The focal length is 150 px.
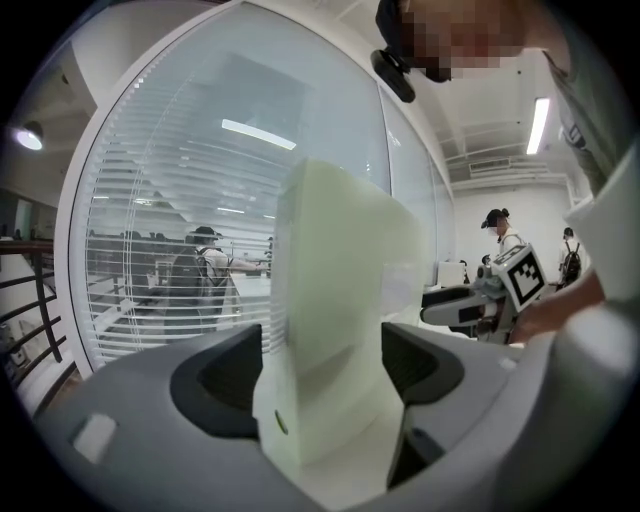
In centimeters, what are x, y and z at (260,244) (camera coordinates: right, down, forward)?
(-15.8, -2.2, 38.9)

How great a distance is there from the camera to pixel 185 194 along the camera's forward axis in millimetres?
269

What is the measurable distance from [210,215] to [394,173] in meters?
0.936

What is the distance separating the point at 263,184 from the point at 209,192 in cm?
14.5

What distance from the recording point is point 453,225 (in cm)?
247.3

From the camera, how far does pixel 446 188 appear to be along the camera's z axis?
6.943ft

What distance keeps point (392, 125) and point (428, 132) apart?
5.228 ft

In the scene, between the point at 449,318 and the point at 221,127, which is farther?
the point at 221,127

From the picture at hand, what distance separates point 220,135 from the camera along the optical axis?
298 millimetres

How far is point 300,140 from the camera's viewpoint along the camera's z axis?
44.4 cm

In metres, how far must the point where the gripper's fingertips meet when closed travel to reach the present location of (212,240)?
0.344

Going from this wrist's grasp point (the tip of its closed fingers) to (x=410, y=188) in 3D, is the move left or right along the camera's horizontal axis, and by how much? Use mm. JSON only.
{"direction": "right", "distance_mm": 648}

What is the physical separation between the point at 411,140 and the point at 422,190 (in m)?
0.497

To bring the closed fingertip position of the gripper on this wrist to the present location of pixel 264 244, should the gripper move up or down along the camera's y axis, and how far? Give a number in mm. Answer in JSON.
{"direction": "up", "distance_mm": 76}

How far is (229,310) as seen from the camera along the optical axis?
336 mm

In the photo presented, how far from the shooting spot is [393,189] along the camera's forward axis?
2.496 ft

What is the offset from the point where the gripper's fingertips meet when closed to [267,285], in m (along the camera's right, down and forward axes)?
(-0.152, 0.038, 0.291)

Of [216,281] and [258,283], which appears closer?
[216,281]

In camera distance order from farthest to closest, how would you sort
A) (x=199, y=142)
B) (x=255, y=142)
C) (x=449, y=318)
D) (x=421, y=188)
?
(x=421, y=188) > (x=255, y=142) > (x=199, y=142) > (x=449, y=318)

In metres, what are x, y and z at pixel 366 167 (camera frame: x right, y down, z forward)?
(0.225, -0.406, 0.641)

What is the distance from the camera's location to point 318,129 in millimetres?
482

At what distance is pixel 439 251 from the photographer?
4.934 ft

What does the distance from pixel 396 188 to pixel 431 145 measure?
1.814 m

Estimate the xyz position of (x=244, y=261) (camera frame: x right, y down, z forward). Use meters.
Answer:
(-0.192, 0.023, 0.364)

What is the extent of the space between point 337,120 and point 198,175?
0.602 meters

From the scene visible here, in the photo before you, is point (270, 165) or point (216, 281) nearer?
point (216, 281)

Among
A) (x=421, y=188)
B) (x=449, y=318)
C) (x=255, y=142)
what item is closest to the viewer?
(x=449, y=318)
